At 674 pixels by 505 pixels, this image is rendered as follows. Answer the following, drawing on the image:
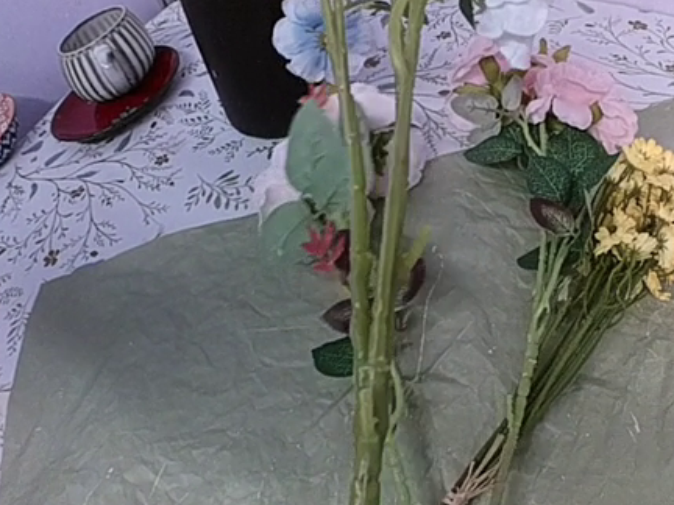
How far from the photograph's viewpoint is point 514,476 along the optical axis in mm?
213

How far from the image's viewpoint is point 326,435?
0.25 metres

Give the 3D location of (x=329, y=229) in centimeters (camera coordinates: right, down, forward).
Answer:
(-0.4, -1.1, 26.7)

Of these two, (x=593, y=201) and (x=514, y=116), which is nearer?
(x=593, y=201)

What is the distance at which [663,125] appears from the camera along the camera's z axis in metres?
0.32

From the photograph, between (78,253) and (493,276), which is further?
(78,253)

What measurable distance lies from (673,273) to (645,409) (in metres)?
0.08

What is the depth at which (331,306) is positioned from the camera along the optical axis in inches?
11.75

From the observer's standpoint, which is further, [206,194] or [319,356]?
[206,194]

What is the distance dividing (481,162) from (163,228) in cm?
23.2

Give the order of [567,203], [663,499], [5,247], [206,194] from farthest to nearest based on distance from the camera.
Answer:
[5,247]
[206,194]
[567,203]
[663,499]

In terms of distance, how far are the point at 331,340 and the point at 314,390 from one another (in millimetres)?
30

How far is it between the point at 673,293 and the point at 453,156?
0.17m

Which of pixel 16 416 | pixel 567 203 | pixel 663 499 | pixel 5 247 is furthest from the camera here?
pixel 5 247

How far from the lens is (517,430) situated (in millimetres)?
219

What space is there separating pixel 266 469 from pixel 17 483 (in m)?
0.16

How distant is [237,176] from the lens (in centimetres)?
39.7

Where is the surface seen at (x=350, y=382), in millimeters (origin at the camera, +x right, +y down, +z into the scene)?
(7, 67, 268)

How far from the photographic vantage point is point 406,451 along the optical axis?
0.24m

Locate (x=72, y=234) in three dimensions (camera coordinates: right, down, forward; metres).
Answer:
(-0.223, -0.016, 0.410)

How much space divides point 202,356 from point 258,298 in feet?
0.16

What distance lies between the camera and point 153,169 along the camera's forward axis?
17.06 inches

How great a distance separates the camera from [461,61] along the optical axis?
34.0 cm
